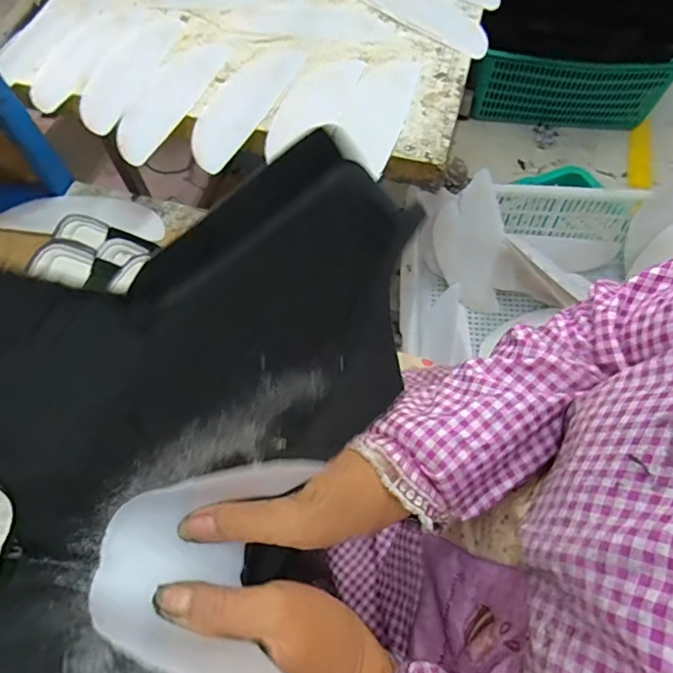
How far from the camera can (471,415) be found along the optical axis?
297 mm

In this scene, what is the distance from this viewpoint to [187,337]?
7.70 inches

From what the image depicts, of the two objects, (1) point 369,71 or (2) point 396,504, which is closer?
(2) point 396,504

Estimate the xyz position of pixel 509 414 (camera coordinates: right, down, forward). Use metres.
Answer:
(0.102, 0.046, 0.297)

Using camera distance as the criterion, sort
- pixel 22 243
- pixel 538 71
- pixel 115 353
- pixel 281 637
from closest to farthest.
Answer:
pixel 115 353 → pixel 281 637 → pixel 22 243 → pixel 538 71

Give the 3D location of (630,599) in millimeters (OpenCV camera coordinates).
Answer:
(114, 102, 195)

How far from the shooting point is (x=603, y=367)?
1.051 ft

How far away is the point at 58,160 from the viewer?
575mm

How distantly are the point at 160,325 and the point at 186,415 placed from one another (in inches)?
1.78

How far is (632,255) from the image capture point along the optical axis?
1008 mm

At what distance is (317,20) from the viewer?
0.63 metres

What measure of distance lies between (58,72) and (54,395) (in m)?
0.54

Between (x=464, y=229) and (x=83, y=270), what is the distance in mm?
729

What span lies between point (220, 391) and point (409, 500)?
0.14 m

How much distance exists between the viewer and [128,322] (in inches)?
7.49

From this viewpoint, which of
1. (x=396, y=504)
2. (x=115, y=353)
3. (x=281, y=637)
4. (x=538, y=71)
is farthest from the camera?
(x=538, y=71)

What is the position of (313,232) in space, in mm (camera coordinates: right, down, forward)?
(-8, -36, 175)

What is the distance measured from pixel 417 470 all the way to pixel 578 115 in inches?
62.62

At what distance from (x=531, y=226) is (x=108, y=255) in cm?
81.4

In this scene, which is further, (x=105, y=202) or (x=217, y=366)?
(x=105, y=202)

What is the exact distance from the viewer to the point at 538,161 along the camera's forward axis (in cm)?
148.7

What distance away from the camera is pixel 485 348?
0.97 meters

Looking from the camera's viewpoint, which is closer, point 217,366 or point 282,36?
point 217,366
